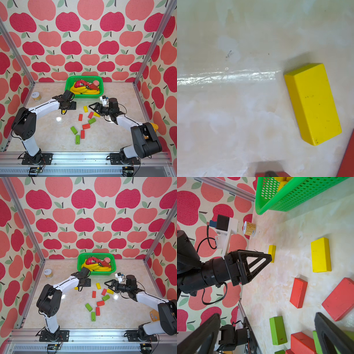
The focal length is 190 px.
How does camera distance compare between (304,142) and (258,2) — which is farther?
(304,142)

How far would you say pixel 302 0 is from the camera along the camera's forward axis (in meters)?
0.194

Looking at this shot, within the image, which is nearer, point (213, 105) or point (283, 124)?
point (213, 105)

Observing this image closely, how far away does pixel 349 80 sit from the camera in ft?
0.735

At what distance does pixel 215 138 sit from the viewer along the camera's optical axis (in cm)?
16.5

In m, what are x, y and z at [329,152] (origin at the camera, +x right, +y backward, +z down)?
(0.054, -0.221, 0.055)

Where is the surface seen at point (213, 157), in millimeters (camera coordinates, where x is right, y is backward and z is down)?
(-44, -165, 55)

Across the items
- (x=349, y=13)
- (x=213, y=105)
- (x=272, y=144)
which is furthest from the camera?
(x=349, y=13)

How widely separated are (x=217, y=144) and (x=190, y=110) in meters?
0.036

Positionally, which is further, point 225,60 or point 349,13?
point 349,13

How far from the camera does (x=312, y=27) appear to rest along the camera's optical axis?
0.201m

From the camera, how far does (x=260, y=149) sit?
18.6cm

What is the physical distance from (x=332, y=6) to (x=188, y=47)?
142 mm

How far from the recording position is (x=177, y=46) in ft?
0.467

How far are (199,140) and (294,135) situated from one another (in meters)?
0.088

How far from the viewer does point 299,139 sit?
20.4cm

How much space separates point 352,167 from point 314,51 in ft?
0.341

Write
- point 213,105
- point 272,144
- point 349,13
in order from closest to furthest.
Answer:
point 213,105 → point 272,144 → point 349,13

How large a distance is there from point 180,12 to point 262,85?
92mm

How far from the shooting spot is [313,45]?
0.665 ft

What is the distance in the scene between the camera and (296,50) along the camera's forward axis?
19.5 centimetres

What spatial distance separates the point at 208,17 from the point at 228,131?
9.3cm

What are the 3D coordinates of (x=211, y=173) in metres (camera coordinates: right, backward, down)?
(-0.045, -0.166, 0.068)
